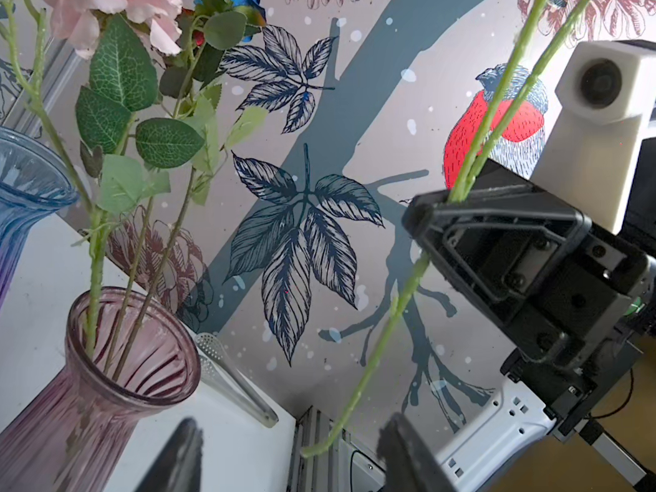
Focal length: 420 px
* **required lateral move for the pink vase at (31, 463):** left
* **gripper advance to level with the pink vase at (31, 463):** 11.4 cm
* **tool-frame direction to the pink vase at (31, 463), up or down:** down
